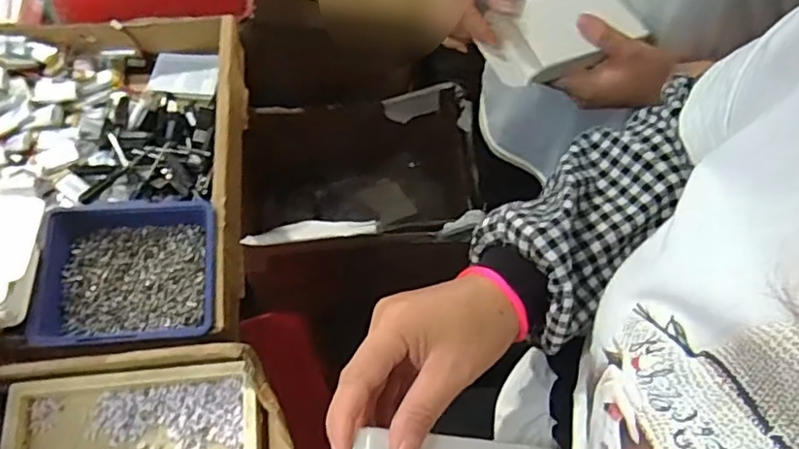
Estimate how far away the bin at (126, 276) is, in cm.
52.5
